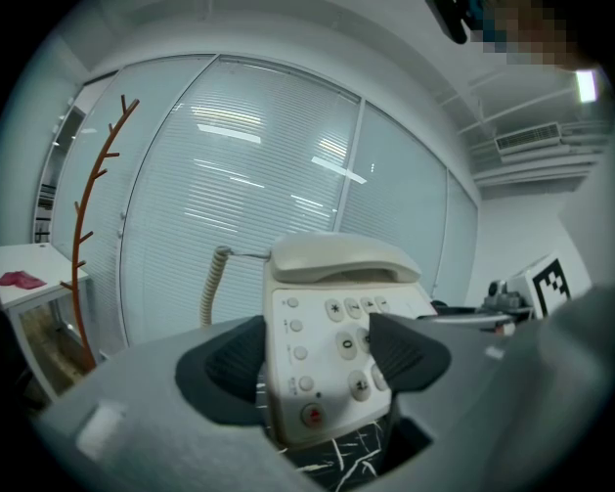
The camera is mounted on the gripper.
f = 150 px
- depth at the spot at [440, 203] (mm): 1116
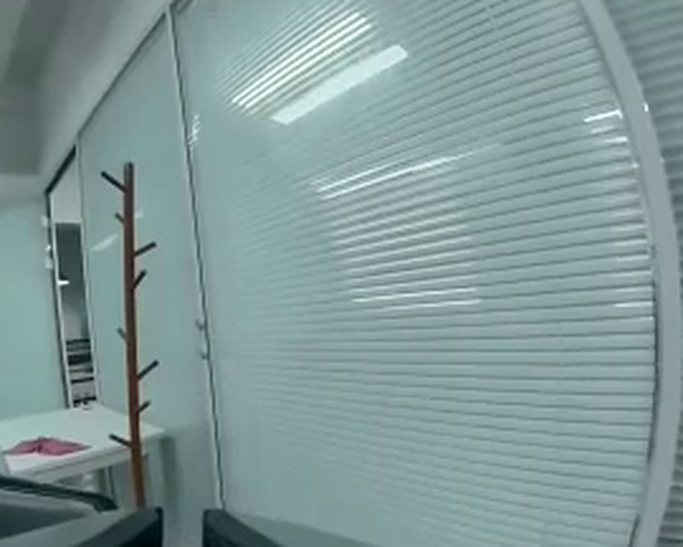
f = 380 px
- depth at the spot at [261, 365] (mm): 1052
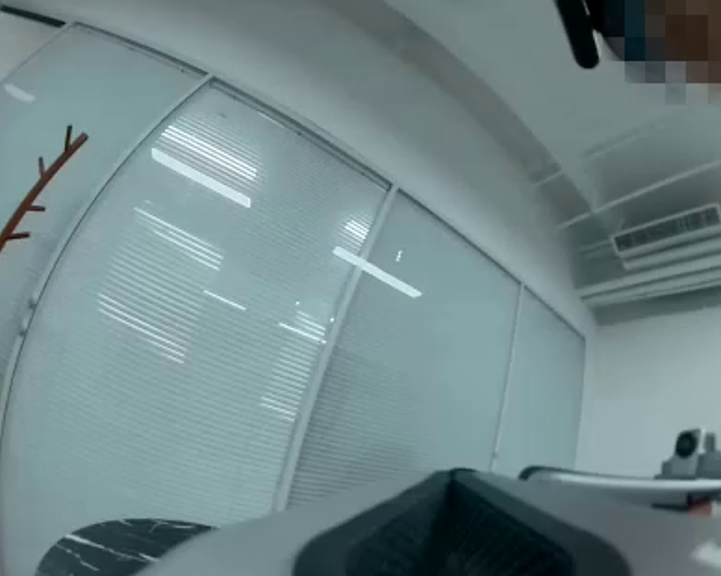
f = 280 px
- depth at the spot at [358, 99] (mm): 1660
